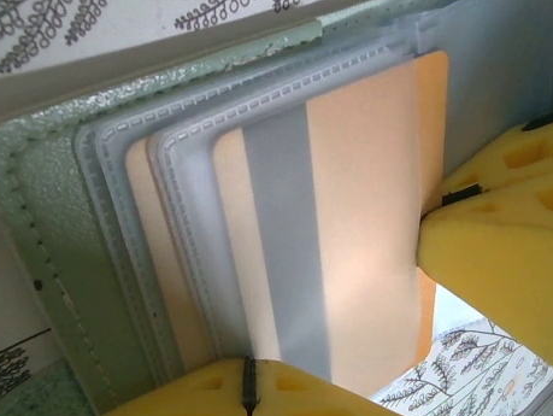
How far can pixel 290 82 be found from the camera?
78 millimetres

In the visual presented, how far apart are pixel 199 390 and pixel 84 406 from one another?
0.073 feet

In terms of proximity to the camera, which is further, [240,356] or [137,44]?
[240,356]

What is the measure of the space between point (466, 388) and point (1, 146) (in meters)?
0.195

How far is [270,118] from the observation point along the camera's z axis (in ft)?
0.254

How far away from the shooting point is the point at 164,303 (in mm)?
78

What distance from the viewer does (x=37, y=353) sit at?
0.073 m

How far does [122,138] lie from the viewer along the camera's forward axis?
6.7 centimetres

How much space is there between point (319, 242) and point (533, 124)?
0.228ft

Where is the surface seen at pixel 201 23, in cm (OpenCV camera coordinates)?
(-1.2, -2.8, 7.2)

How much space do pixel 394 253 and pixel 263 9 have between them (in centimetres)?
6.2

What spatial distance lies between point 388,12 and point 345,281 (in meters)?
0.055

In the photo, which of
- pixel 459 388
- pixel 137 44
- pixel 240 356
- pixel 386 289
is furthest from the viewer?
pixel 459 388

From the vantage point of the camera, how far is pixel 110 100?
6.5 cm

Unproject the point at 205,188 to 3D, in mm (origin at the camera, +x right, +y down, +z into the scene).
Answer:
(-11, -3, 74)

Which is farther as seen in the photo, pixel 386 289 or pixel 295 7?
pixel 386 289

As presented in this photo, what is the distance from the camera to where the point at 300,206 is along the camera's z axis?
0.087 metres

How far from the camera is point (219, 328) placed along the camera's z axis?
0.282 feet

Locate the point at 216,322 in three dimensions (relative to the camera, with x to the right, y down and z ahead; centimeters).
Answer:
(-1.1, 2.1, 8.5)

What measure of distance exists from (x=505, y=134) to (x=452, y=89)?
0.092 ft

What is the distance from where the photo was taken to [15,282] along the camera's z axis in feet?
0.217

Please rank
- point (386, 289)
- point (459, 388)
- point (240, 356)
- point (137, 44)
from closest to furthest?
point (137, 44) < point (240, 356) < point (386, 289) < point (459, 388)

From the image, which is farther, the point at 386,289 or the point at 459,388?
the point at 459,388
